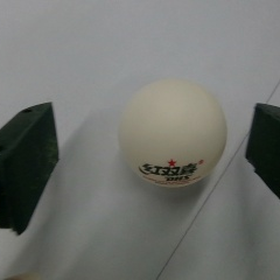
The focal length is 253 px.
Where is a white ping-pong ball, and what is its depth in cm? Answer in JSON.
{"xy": [173, 133], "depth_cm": 7.6}
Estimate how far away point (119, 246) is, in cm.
9.8
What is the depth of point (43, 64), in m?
0.121
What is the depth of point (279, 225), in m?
0.105
